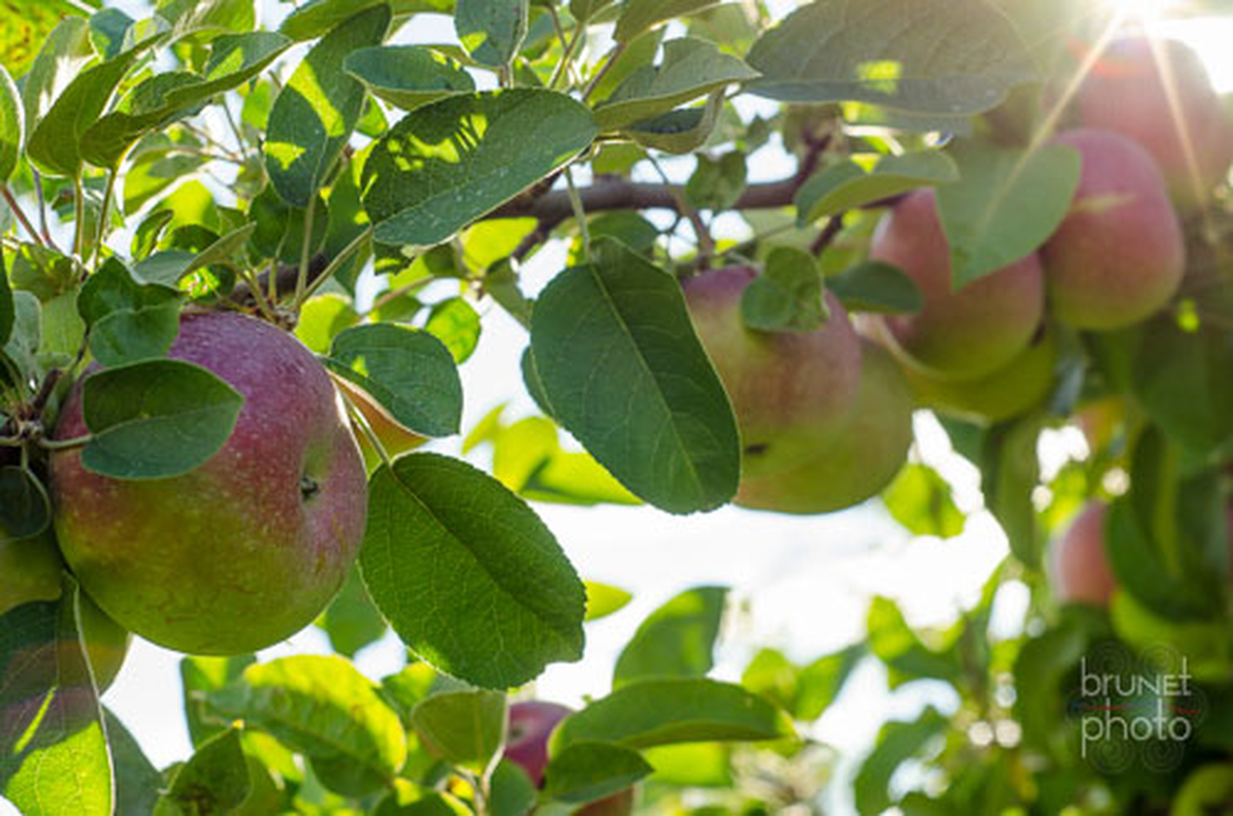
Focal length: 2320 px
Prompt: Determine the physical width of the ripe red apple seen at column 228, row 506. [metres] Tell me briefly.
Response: I'd put it at 0.074 m.

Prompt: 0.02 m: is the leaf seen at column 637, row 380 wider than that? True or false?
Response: true

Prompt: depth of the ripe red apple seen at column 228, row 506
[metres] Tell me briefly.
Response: Somewhere near 0.509 m.

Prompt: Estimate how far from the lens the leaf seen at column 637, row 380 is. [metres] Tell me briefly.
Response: Approximately 0.590 m.

